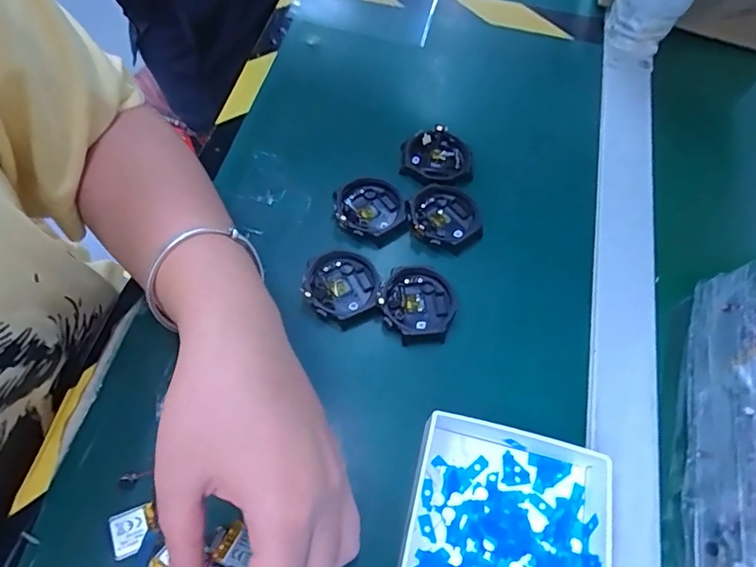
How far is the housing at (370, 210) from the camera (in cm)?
35.5
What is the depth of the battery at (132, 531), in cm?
25.6
